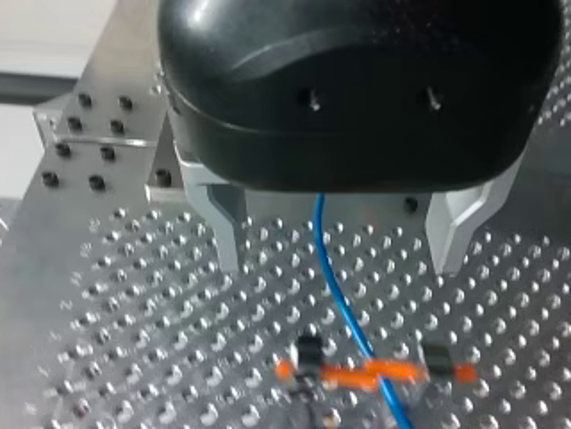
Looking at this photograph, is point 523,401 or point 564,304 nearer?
point 523,401

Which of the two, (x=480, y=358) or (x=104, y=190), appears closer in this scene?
(x=480, y=358)

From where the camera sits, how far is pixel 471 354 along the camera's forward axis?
29.7 cm

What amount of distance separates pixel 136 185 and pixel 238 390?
0.16m

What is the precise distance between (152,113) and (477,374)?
0.967ft

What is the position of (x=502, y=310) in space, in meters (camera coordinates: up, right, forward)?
(-0.057, 0.129, 0.318)

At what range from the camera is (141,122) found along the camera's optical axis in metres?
0.41

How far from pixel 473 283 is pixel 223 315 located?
0.507 feet

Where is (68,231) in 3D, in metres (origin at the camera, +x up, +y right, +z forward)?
(-0.010, -0.132, 0.334)

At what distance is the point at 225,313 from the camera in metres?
0.30

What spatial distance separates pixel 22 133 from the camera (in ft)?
1.47

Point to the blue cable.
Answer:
(336, 288)

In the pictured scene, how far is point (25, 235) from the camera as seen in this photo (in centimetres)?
33.0

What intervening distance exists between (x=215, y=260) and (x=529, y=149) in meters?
0.27

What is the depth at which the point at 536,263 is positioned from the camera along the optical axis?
1.135ft

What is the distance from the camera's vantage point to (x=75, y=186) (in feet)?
1.19

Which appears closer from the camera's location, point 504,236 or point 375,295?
point 375,295

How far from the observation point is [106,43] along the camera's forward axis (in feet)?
1.59
